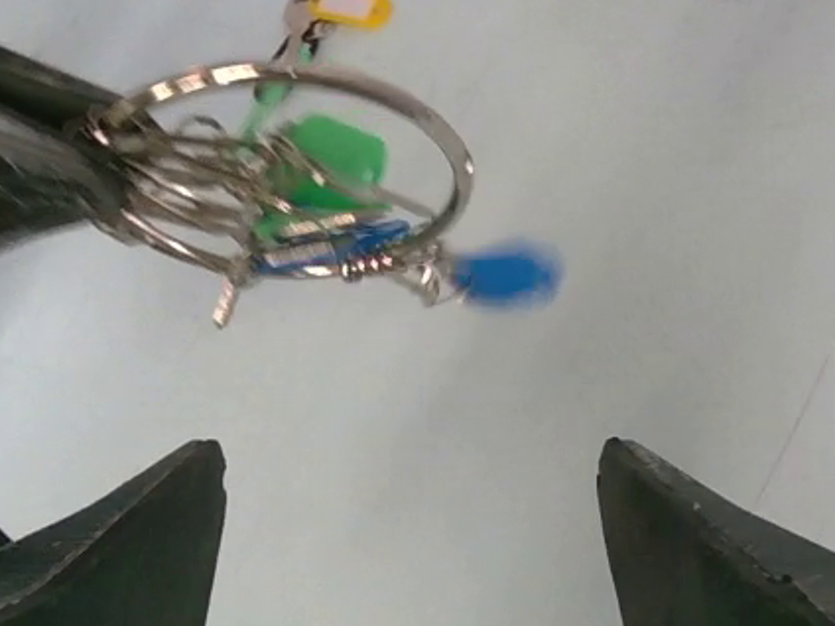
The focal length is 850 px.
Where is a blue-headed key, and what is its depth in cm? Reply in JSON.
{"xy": [505, 276], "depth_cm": 38.8}
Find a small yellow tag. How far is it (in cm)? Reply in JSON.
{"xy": [347, 4], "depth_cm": 46.2}
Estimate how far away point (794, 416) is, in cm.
34.1
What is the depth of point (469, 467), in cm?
37.9
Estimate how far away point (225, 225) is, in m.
0.173
